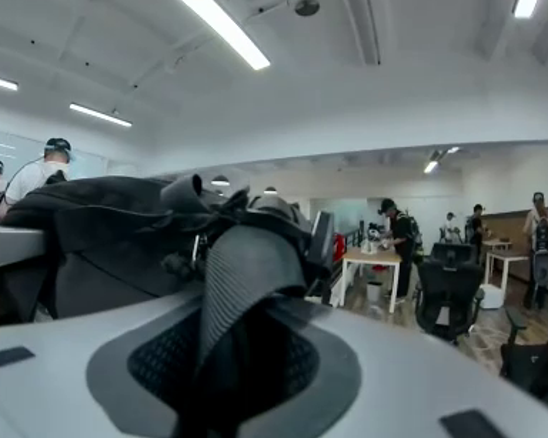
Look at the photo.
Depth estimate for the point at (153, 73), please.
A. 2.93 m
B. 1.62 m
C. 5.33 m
A
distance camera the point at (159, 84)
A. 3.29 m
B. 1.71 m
A
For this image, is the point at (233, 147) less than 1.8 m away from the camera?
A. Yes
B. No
B
